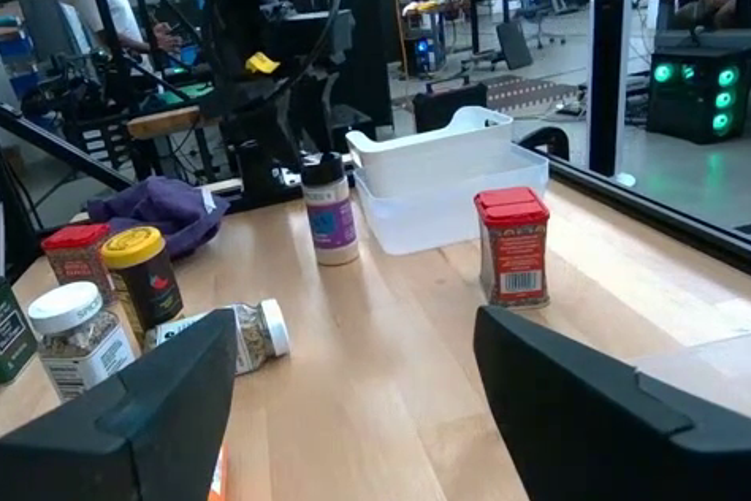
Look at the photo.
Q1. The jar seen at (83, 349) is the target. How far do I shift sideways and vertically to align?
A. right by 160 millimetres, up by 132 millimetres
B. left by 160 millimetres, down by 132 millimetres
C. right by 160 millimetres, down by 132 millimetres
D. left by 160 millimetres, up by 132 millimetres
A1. B

